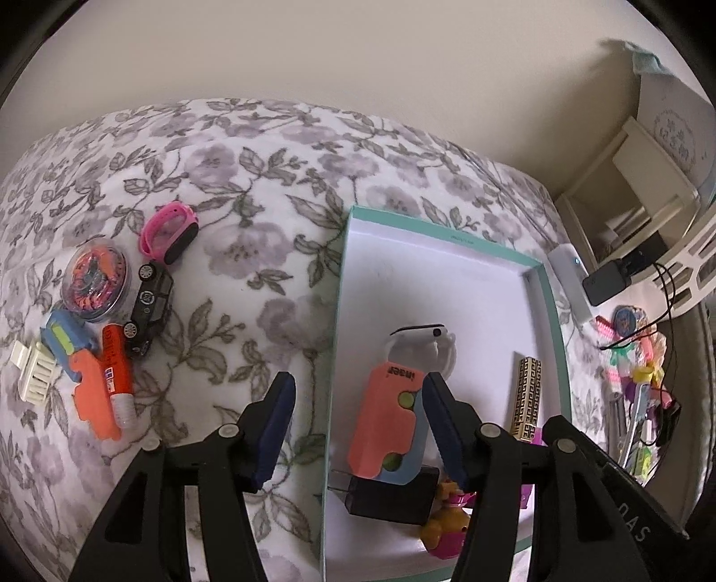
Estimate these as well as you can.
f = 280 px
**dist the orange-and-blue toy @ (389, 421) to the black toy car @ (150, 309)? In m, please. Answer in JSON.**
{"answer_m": 0.17}

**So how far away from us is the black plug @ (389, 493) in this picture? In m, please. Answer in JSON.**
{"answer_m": 0.14}

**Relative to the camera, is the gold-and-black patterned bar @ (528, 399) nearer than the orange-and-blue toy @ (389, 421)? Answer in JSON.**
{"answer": false}

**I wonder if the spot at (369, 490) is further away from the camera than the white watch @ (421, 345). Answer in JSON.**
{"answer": false}

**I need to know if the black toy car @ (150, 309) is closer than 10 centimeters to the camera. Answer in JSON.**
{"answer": false}

